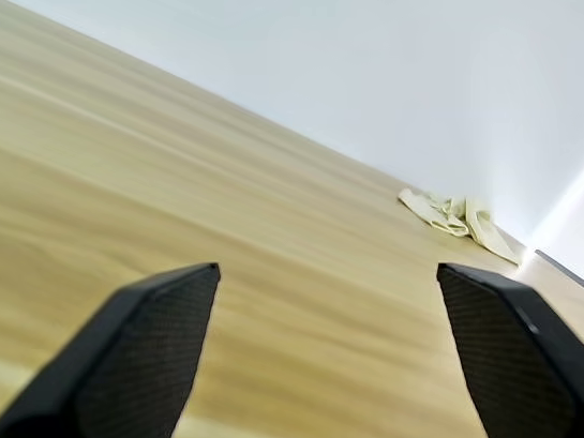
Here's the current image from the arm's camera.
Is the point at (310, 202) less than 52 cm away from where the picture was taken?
Yes
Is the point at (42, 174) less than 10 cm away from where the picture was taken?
No
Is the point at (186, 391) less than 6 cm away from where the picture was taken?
No
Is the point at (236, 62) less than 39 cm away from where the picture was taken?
No
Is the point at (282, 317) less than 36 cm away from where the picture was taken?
Yes
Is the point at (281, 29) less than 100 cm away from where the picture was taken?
Yes
